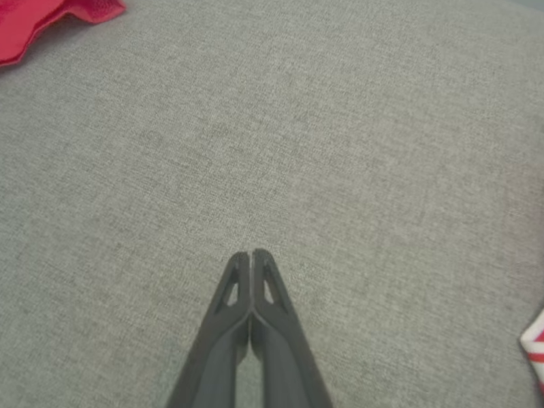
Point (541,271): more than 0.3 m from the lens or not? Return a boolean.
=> False
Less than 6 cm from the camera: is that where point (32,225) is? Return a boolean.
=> False
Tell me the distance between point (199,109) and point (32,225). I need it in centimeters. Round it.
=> Approximately 10 cm.
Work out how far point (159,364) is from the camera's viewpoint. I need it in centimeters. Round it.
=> Approximately 12 cm.
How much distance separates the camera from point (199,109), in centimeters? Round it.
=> Approximately 17 cm.
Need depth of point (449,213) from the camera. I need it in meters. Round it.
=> Approximately 0.16 m.
